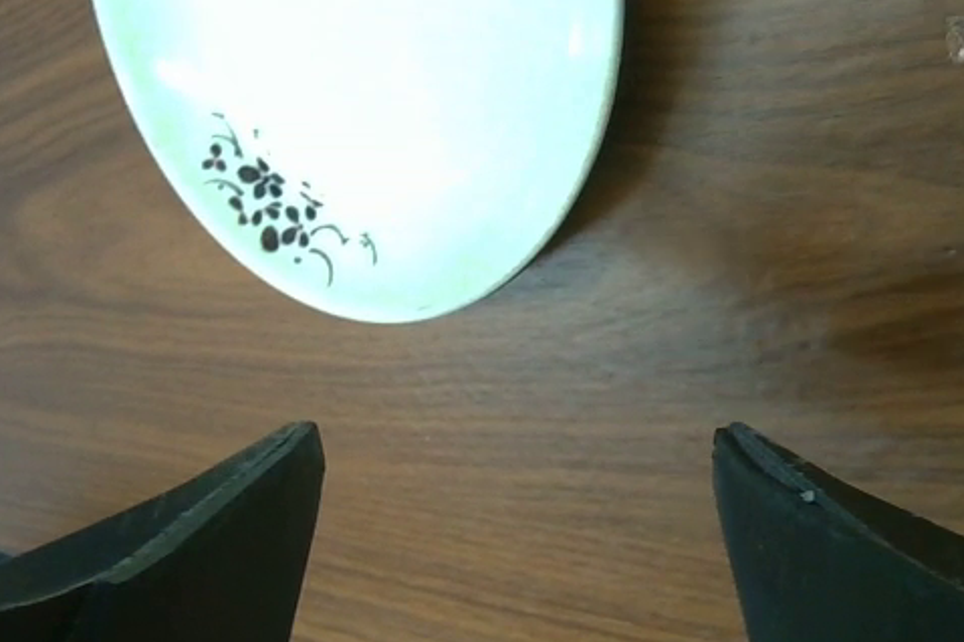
Operator: Sighting down the gripper, is the plate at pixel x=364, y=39 within 3cm of that line? Write 1 for yes and 0 for no.
Robot: 0
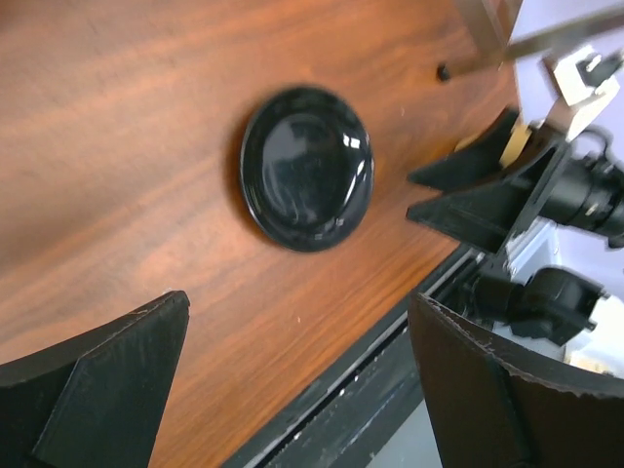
Operator: Sighting down the gripper, is the black plate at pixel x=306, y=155 within 3.5cm of that line? Write 1 for yes and 0 for no.
Robot: 0
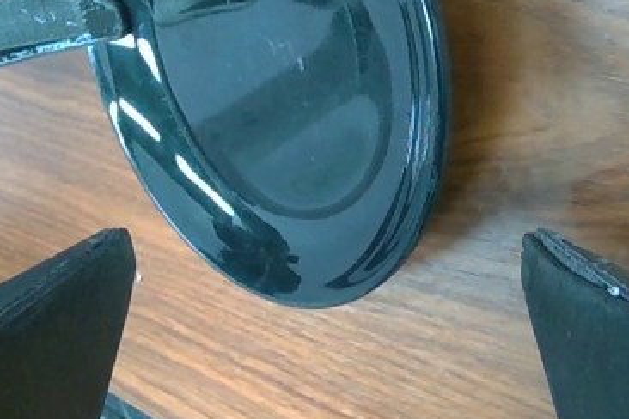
Operator: Sighting down the gripper, is the black plate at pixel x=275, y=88 within 0.8cm of that line? Write 1 for yes and 0 for no.
Robot: 0
